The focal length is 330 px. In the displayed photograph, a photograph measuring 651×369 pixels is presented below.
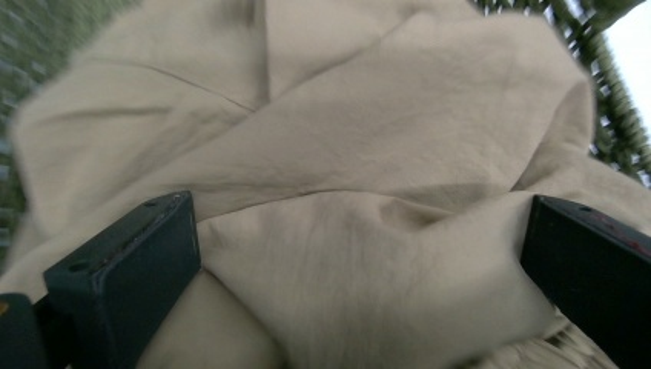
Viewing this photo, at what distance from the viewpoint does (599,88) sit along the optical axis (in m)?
0.146

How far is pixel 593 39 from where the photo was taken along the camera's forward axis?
14.6cm

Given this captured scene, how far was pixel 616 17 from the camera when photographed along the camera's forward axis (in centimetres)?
13.7

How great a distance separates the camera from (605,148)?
0.146 metres

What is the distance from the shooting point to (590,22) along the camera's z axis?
14.6 cm

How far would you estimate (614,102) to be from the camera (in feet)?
0.463
